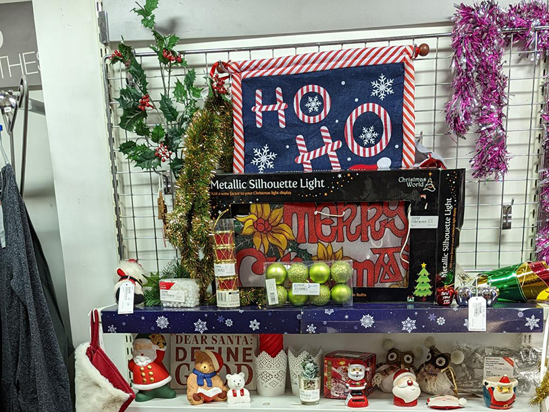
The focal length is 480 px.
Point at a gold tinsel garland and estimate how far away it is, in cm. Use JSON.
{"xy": [197, 193], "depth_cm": 105.0}
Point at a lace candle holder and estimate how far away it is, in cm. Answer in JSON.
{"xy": [298, 363], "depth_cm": 113.6}
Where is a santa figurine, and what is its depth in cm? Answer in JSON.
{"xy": [150, 368], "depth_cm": 113.7}
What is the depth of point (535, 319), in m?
1.001
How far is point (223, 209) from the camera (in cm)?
105.8
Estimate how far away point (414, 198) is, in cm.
101.0
